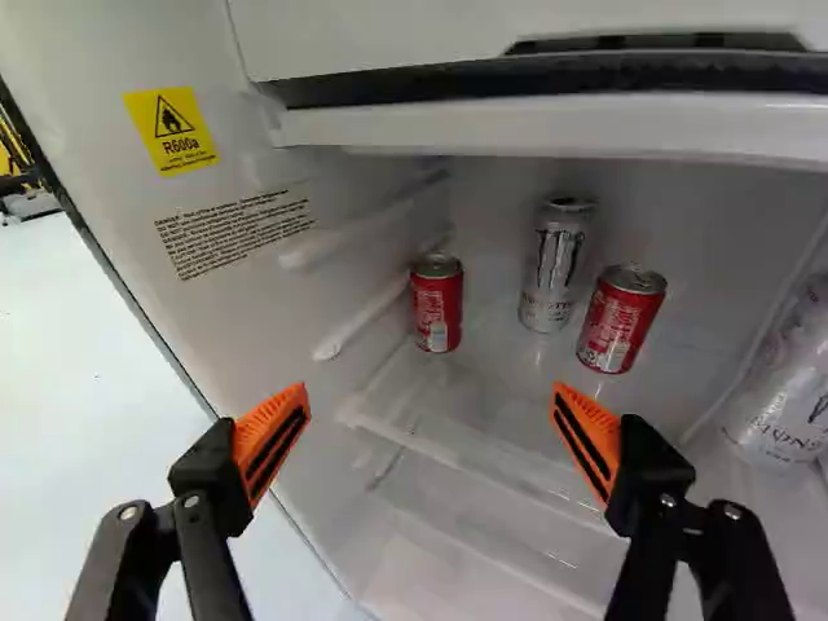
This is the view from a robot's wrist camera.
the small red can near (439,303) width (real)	54 mm.
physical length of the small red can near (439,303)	111 mm.
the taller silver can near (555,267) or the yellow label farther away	The taller silver can.
